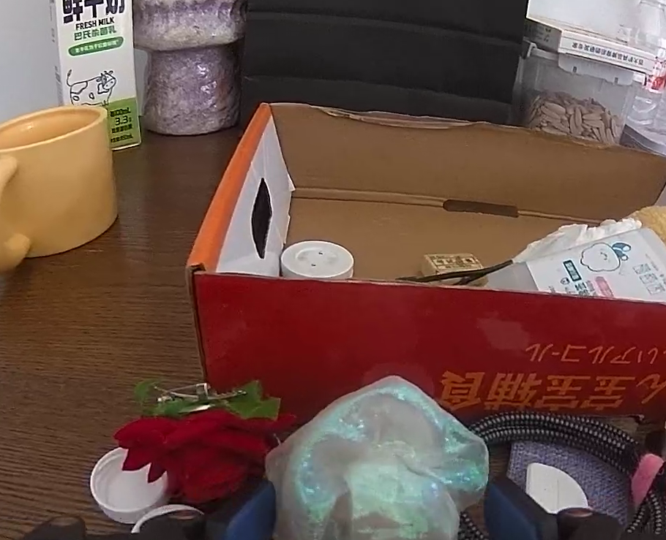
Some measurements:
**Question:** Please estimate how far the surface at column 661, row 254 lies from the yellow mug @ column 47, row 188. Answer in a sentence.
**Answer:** It comes to 33.2 centimeters.

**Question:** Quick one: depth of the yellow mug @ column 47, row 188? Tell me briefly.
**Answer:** Estimated at 30.1 centimeters.

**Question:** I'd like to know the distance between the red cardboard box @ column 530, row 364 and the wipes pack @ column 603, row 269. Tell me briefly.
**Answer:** Just about 5.9 centimeters.

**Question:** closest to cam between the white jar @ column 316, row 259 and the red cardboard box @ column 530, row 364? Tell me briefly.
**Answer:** the red cardboard box

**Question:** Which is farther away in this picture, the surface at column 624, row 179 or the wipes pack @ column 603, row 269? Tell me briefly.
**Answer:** Farther: the surface at column 624, row 179

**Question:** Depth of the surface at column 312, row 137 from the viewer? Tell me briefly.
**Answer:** Somewhere near 37.6 centimeters.

